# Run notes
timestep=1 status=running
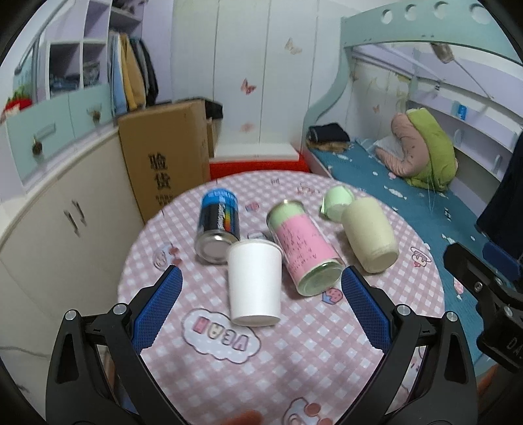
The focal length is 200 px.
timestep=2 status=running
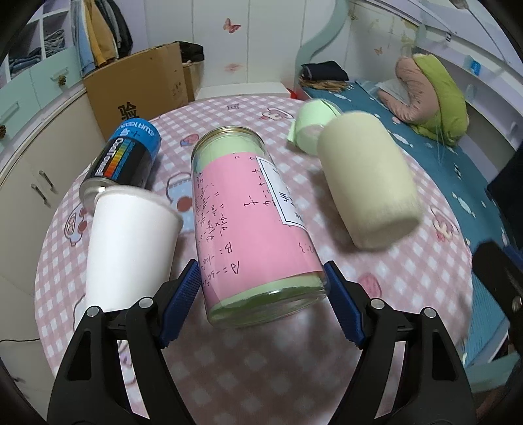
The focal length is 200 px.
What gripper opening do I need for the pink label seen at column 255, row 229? 0.055 m
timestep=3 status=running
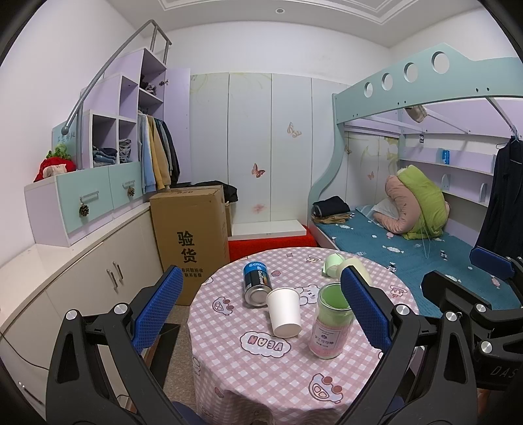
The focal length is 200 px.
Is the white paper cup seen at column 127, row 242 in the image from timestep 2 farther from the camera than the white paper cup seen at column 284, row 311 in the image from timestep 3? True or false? False
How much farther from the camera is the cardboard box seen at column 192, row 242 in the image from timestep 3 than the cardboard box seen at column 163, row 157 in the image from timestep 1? 0.255 m
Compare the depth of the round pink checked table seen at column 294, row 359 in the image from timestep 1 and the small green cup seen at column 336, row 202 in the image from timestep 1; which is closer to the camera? The round pink checked table
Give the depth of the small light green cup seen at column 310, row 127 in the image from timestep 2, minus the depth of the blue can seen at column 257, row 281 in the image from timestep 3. -0.226 m
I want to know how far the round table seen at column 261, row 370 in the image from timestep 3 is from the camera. 0.259 m
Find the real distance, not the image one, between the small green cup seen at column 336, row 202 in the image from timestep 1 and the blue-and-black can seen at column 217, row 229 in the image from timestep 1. 0.215 m
